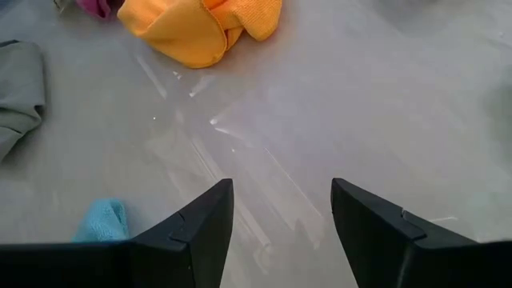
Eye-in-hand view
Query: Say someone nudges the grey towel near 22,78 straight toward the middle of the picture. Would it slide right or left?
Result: Right
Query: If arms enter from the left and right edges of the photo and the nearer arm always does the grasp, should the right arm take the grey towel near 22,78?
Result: No
